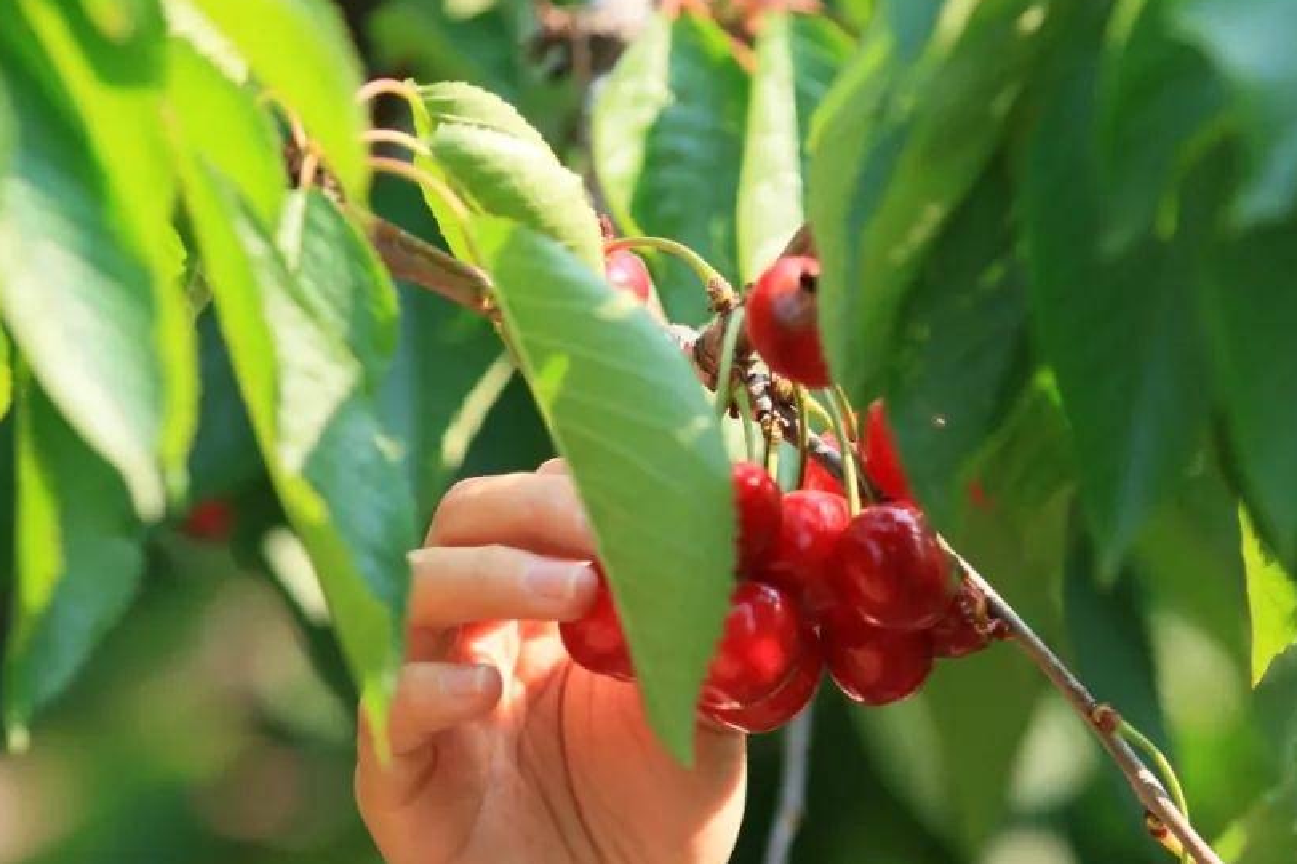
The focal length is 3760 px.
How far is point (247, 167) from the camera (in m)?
0.602
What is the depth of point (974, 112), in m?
0.612
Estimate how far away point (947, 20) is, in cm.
59.2
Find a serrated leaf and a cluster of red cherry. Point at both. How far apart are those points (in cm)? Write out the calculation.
Serrated leaf: at (627, 456), depth: about 62.8 cm
Cluster of red cherry: at (811, 559), depth: about 69.6 cm
Offset across the image: about 3.7 cm
Depth offset = 69.6 - 62.8 = 6.8 cm
Straight-line distance = sqrt(offset across the image^2 + depth offset^2) = sqrt(3.7^2 + 6.8^2) = 7.7 cm
